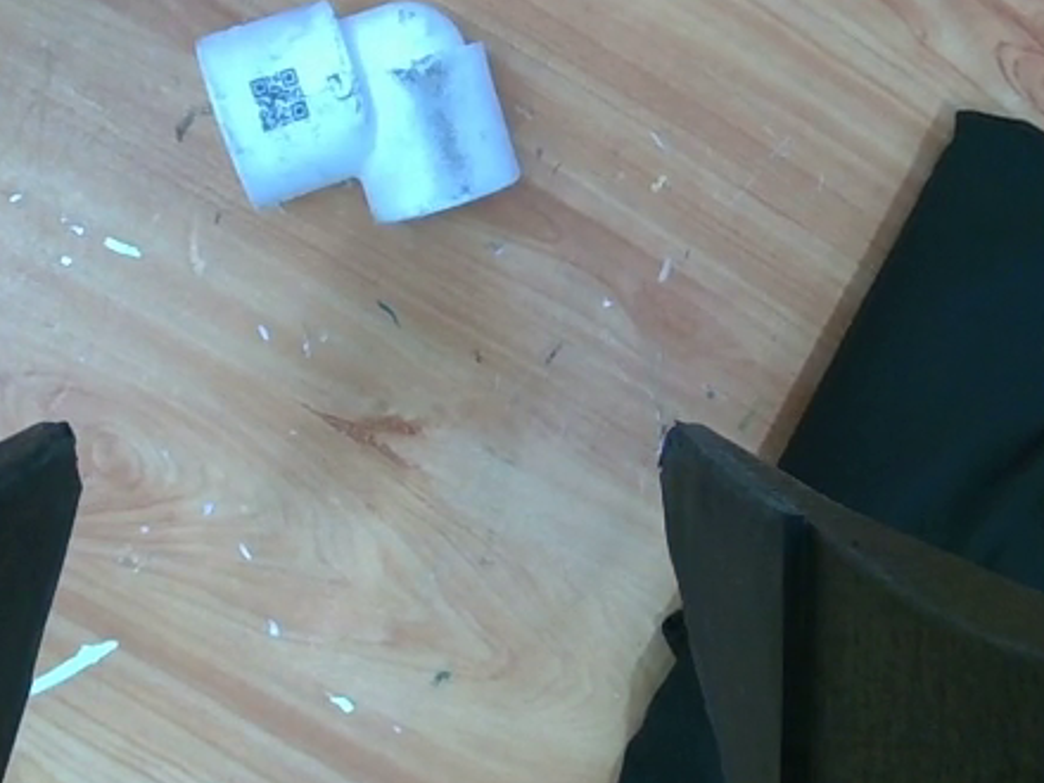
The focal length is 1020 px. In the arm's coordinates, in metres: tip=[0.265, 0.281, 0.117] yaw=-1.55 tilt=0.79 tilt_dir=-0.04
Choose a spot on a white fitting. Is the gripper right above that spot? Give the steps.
White fitting: at (354, 98)
Spot straight below the gripper: (358, 368)
Error right in the picture ~ -0.001 m
Error up in the picture ~ 0.059 m
Picture right, in the arm's axes = (cos(yaw), sin(yaw)) = (cos(-1.55), sin(-1.55)) = (0.021, -1.000)
Picture up, in the arm's axes = (-sin(yaw), cos(yaw)) = (1.000, 0.021)
Move = error right * picture right + error up * picture up = -0.001 * (0.021, -1.000) + 0.059 * (1.000, 0.021) = (0.059, 0.002) m
Target = tip + move = (0.265, 0.281) + (0.059, 0.002) = (0.324, 0.283) m
Length of the move = sqrt(0.059**2 + 0.002**2) = 0.059 m
Lined up (within 0.02 m)? 0.059 >= 0.02, so no
